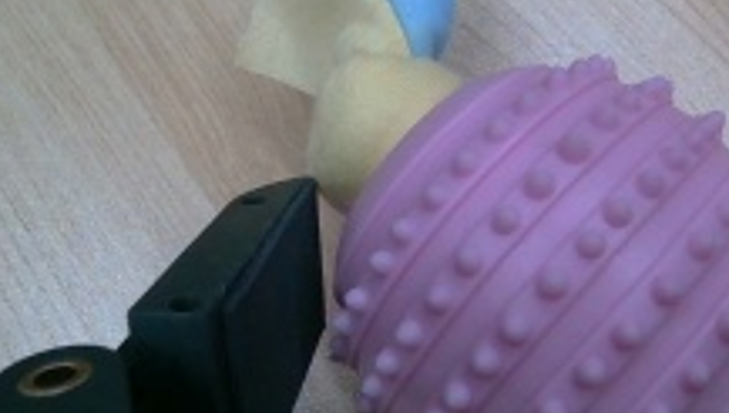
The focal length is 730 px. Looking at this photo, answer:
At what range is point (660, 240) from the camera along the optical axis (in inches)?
2.52

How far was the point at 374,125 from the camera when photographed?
86 mm

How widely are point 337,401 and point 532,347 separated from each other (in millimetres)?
61

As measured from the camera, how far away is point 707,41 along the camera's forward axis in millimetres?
132

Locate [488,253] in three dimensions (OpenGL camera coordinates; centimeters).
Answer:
(1.1, -0.4, -6.6)

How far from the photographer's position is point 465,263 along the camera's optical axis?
0.066 meters

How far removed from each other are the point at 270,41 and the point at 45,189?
0.197 ft

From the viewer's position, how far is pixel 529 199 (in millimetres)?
66

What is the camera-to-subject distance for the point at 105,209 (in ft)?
0.456

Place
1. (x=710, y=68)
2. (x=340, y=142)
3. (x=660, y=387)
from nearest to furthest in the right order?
(x=660, y=387) < (x=340, y=142) < (x=710, y=68)

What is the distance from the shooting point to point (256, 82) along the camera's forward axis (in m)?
0.144

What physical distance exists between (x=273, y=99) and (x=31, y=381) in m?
0.083

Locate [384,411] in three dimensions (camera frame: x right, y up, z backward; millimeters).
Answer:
(2, -21, -74)

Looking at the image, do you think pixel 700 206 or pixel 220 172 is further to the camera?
pixel 220 172

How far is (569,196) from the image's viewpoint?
66 millimetres

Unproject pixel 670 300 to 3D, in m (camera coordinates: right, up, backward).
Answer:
(0.027, -0.008, -0.062)

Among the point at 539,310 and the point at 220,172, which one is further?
the point at 220,172

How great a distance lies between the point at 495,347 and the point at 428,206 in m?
0.015

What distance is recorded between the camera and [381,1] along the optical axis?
9.4 cm

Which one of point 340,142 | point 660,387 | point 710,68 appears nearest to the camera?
point 660,387
